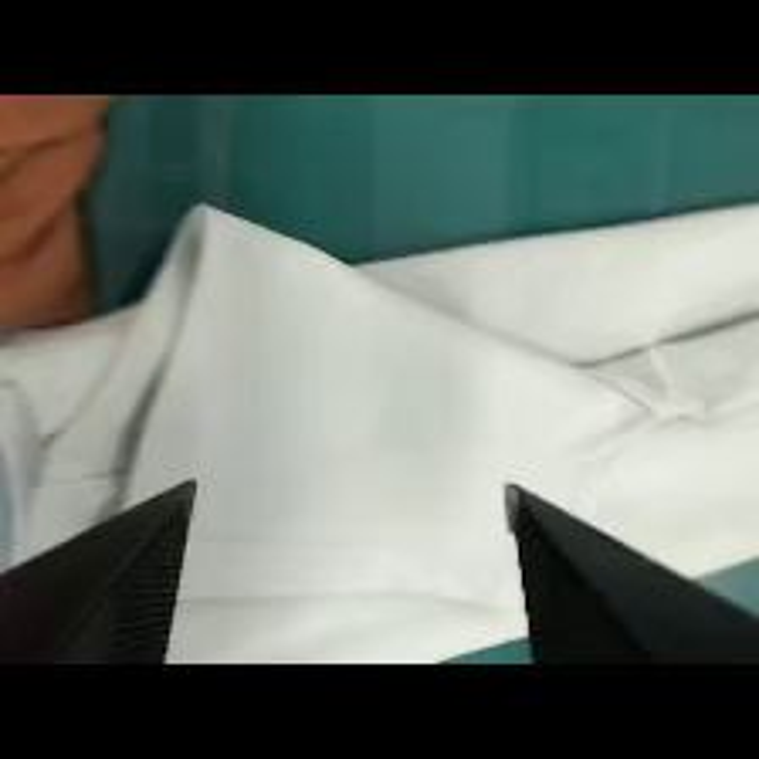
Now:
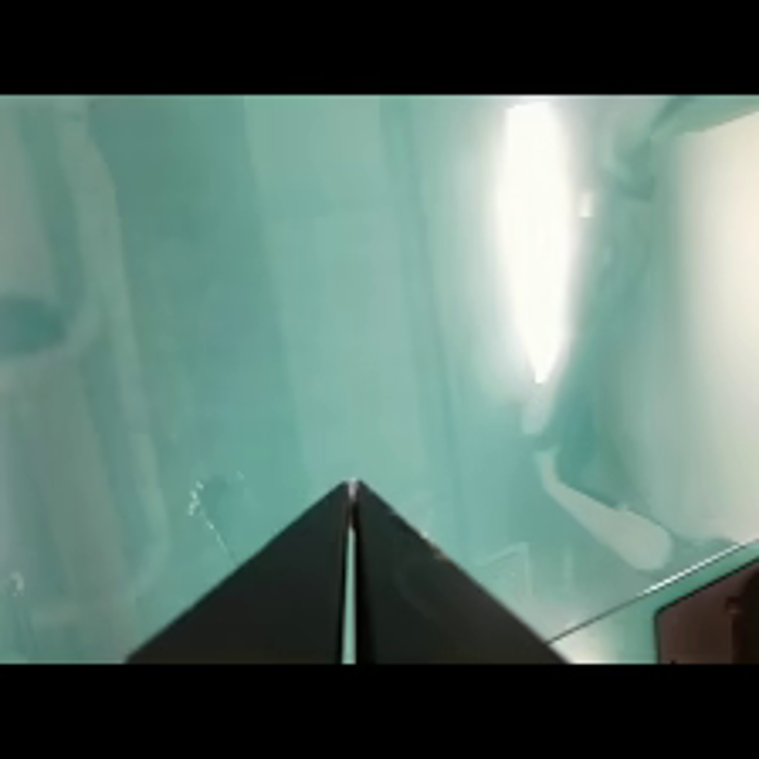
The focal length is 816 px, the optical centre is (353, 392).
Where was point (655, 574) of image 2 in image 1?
out of view
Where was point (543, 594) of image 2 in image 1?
out of view
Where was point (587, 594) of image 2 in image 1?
out of view
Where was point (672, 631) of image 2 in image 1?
out of view
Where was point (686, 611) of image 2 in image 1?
out of view
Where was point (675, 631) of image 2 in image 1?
out of view
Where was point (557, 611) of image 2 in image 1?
out of view
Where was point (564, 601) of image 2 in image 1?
out of view
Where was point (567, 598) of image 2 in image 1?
out of view
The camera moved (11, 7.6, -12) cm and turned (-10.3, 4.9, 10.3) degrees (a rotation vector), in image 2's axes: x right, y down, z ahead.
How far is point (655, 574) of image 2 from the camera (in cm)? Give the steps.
In image 1: out of view, so can't triangulate
Depth ≈ 62.7 cm
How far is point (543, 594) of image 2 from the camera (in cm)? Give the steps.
In image 1: out of view, so can't triangulate
Depth ≈ 57.9 cm
